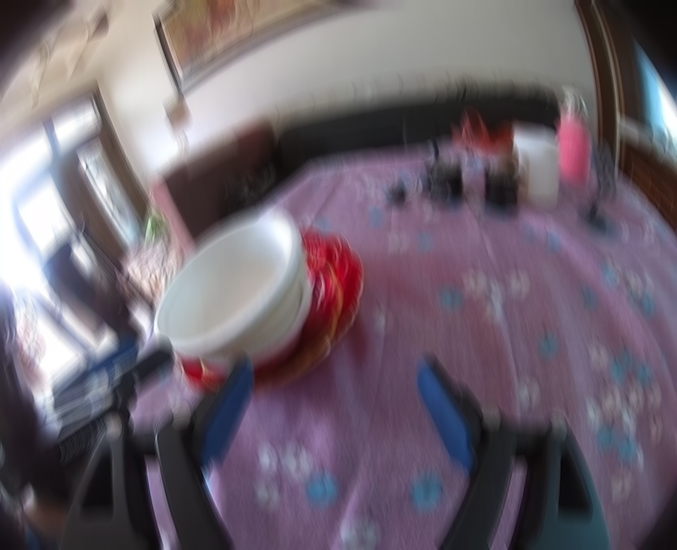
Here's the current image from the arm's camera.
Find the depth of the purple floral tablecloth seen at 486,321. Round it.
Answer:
~20 centimetres
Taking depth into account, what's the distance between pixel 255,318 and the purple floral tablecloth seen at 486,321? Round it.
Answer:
~19 centimetres
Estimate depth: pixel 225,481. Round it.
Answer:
~15 centimetres
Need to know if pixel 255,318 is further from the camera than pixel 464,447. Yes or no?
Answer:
Yes
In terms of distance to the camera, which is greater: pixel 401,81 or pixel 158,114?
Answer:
Pixel 158,114
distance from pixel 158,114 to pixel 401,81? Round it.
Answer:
~227 centimetres
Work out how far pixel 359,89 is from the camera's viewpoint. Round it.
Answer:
~127 centimetres
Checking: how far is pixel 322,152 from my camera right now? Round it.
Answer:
~142 centimetres
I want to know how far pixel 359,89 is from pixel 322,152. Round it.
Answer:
~51 centimetres
